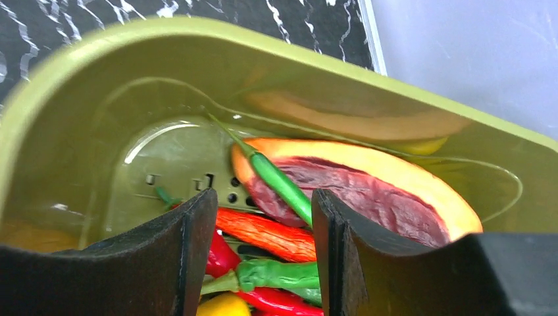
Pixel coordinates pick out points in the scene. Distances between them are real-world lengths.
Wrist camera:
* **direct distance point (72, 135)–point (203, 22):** 8.2 cm.
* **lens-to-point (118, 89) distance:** 14.4 cm.
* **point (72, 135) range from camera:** 13.4 cm.
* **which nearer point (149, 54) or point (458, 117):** Point (149, 54).
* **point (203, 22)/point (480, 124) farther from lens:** Point (480, 124).
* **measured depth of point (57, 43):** 24.2 cm.
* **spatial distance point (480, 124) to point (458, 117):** 1.9 cm.
